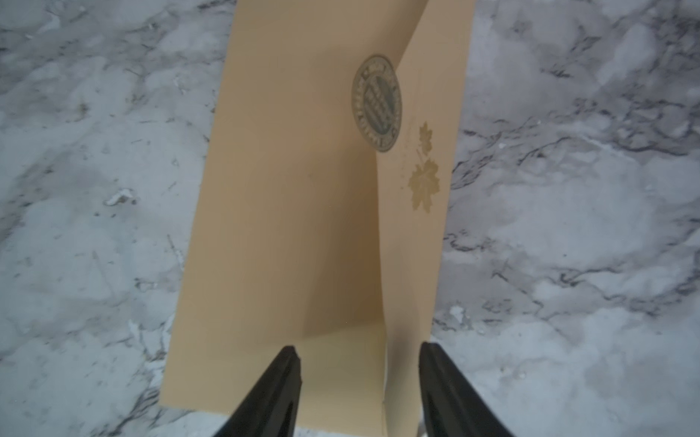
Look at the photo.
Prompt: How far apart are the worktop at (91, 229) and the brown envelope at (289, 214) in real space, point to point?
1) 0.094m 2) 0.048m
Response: 1)

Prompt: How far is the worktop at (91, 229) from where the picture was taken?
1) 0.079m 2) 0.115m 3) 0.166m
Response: 2)

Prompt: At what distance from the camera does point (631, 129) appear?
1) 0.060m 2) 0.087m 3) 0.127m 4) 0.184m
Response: 3)

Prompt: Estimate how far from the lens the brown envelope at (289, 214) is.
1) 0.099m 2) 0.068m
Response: 1)

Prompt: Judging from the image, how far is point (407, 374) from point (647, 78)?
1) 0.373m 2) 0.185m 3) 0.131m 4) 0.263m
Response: 2)

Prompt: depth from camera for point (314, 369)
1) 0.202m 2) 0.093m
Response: 2)

